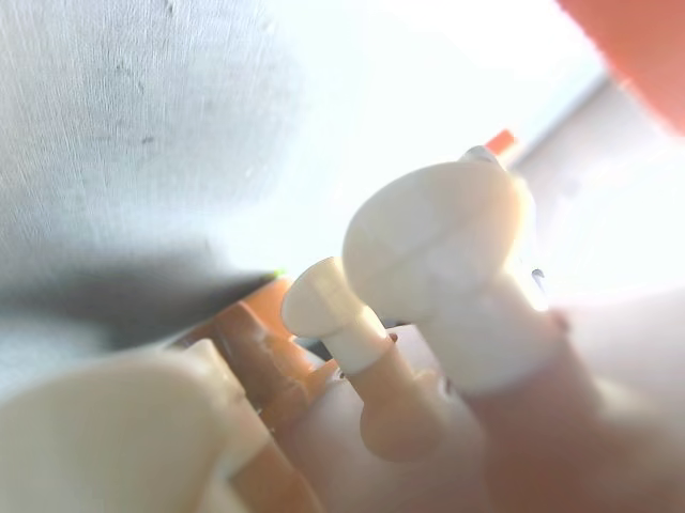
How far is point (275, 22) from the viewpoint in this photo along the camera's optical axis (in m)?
0.11

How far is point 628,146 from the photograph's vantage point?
29.4 centimetres

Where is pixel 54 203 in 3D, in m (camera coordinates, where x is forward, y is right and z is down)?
(0.121, -0.109, -0.022)

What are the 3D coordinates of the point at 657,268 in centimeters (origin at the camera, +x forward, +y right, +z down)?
(32.3, 27.8, 0.3)

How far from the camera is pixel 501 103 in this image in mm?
232

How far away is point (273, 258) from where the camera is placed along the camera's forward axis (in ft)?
0.85

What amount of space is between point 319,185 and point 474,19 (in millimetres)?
110

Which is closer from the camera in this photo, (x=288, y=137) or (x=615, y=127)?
(x=288, y=137)

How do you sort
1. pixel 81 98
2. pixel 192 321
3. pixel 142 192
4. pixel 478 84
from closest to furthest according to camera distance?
pixel 81 98 < pixel 142 192 < pixel 478 84 < pixel 192 321

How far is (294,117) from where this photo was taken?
0.14m

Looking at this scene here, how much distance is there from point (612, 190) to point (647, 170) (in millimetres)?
30

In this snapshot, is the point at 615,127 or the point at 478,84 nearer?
the point at 478,84

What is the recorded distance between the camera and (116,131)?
10.9cm

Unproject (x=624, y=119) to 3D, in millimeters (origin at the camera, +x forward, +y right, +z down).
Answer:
(290, 222, -125)

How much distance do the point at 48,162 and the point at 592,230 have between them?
1.324ft

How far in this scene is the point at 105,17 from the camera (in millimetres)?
82

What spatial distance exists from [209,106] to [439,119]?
0.14 meters

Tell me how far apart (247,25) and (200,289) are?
183 mm

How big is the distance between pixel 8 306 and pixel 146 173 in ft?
0.32

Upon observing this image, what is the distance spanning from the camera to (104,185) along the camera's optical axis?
0.12 m

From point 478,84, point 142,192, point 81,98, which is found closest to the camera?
point 81,98

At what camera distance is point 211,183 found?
0.15m

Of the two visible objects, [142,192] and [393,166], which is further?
[393,166]
